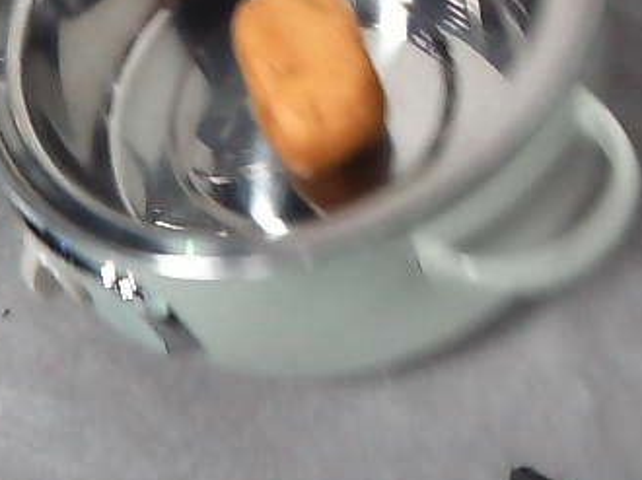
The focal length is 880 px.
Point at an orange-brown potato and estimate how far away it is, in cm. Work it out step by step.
Position in the image: (316, 92)
Edges: (250, 96), (366, 52)
Apparent size = sqrt((366 - 250)^2 + (96 - 52)^2) = 124 px
Actual size ≈ 4.9 cm
Depth = focal length * actual size / apparent size = 880 * 4.9 / 124 = 34.8 cm
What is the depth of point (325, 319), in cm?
30.6
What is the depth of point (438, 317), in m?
0.33
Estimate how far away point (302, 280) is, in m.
0.28
